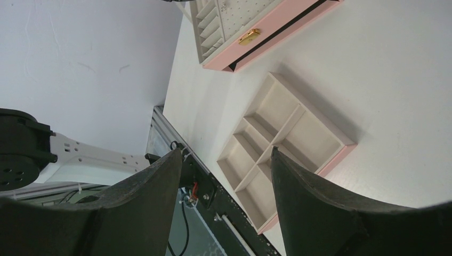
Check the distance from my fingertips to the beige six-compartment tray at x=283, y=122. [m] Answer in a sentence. The straight-line distance between the gripper tips and the beige six-compartment tray at x=283, y=122 is 0.244 m.
